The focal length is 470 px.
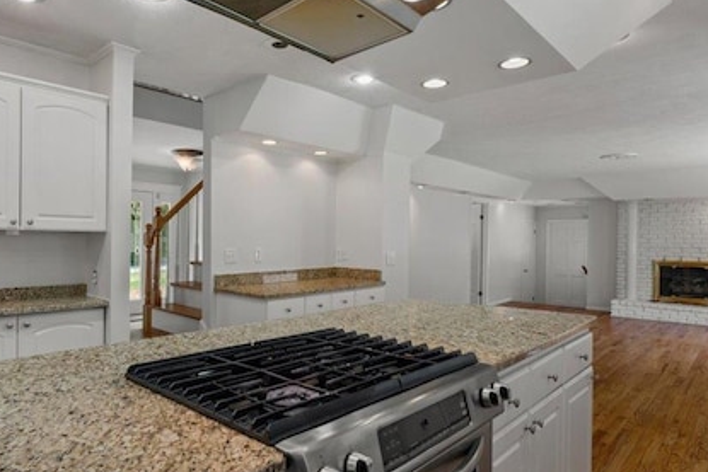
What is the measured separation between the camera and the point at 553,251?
1068 cm

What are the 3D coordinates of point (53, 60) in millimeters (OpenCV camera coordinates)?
(-1906, -1114, 2769)

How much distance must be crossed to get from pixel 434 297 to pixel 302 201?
346 centimetres

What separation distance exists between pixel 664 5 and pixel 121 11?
106 inches

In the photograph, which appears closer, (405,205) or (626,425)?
(626,425)

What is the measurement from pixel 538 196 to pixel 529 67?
7461 mm

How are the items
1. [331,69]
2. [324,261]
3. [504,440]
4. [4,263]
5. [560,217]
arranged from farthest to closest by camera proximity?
[560,217], [324,261], [331,69], [4,263], [504,440]

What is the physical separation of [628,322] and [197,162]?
287 inches

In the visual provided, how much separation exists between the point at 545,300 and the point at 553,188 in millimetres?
2859

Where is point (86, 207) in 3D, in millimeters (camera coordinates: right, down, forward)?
(-1623, -176, 2669)

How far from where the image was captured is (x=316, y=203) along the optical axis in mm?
4667

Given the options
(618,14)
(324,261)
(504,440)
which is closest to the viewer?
(504,440)

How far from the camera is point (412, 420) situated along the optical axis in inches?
41.6

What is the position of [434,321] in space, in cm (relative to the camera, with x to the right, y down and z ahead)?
(35, 38, 217)

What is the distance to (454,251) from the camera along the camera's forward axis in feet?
25.6

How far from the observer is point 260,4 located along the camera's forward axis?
1.18 m

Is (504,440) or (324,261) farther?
(324,261)

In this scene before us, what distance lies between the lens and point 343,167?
4.79 meters

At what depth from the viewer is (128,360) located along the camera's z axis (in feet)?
4.41

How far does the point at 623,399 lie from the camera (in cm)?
430

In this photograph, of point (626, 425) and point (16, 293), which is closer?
point (16, 293)

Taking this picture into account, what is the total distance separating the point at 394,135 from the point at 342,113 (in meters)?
0.61

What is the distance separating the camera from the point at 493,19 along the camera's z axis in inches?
70.0
